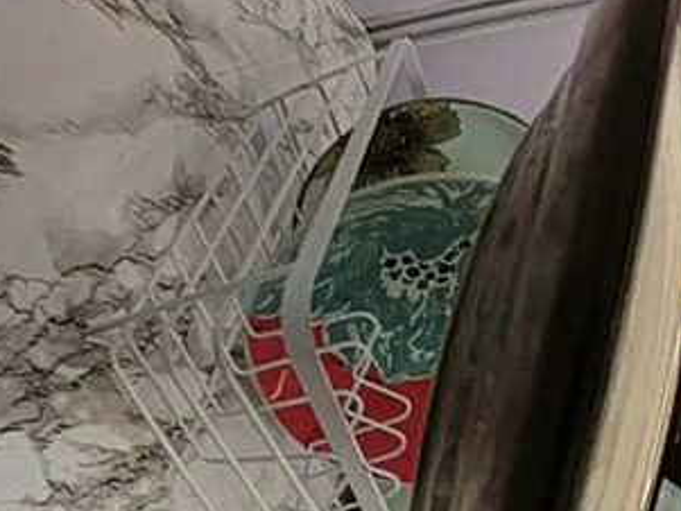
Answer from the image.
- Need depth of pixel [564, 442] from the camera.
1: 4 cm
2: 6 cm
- 2
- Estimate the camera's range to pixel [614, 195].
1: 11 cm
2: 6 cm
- 2
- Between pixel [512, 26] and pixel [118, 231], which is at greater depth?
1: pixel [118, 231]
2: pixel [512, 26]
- 2
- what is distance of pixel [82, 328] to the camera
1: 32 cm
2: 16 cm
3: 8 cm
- 1
